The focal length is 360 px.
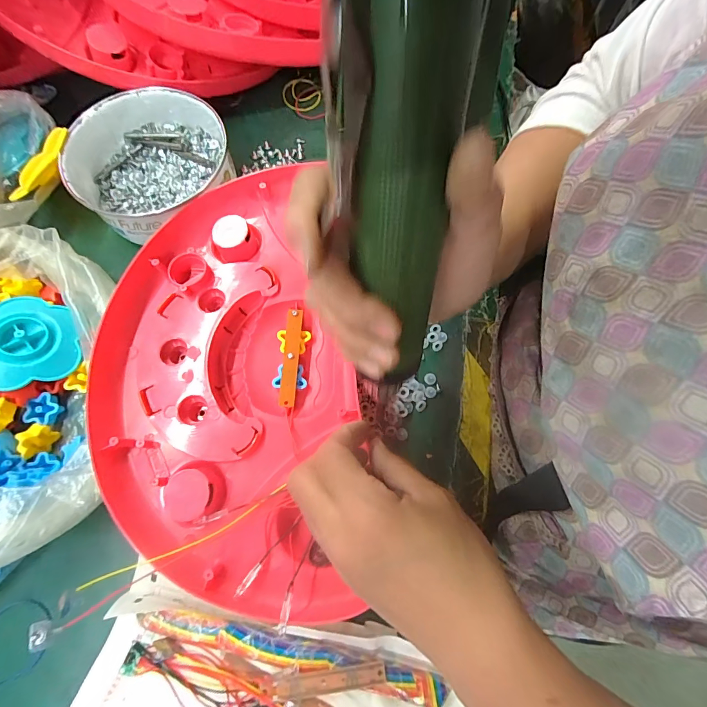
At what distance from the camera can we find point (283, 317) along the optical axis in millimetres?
308

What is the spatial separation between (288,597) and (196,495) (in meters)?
0.087

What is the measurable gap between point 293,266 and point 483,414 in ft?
0.680

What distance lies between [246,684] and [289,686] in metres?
0.028

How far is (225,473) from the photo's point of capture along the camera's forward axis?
0.857 feet

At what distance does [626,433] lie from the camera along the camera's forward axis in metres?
0.159

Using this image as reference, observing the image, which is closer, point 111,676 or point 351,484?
point 351,484

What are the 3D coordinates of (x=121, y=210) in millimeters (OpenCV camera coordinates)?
(-225, -138, 353)

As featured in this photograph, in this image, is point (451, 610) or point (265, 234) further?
point (265, 234)

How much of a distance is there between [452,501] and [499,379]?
0.137 meters

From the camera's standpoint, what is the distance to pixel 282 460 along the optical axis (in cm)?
26.3

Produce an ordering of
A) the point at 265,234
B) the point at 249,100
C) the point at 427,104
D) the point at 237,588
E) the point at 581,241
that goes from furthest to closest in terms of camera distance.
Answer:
the point at 249,100 → the point at 265,234 → the point at 237,588 → the point at 581,241 → the point at 427,104

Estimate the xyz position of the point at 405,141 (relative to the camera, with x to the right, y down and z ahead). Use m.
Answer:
(0.018, -0.074, 0.127)

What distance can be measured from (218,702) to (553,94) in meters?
0.483

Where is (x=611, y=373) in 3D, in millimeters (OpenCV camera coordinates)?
(116, 9, 164)

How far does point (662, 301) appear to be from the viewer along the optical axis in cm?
14.9

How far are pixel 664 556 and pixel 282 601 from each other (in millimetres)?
200

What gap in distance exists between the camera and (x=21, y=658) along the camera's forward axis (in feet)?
0.819

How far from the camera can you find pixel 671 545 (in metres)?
0.146

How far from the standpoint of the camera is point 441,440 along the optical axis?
30.2 centimetres

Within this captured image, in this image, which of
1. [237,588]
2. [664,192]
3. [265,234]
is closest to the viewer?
[664,192]

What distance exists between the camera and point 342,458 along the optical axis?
0.195 meters

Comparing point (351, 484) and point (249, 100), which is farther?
point (249, 100)
